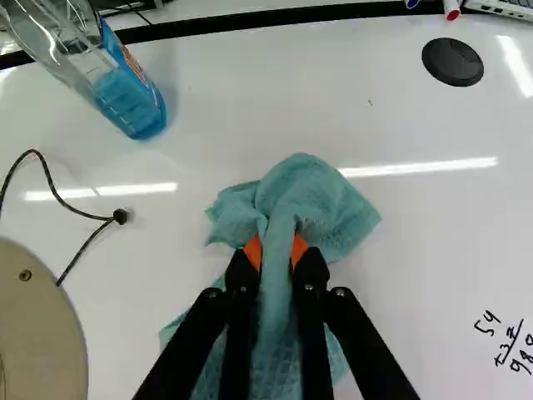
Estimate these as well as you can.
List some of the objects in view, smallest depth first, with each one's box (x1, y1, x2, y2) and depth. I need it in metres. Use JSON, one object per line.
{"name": "black round grommet", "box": [113, 208, 128, 225], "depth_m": 0.222}
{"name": "black round grommet", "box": [421, 38, 484, 87], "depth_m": 0.272}

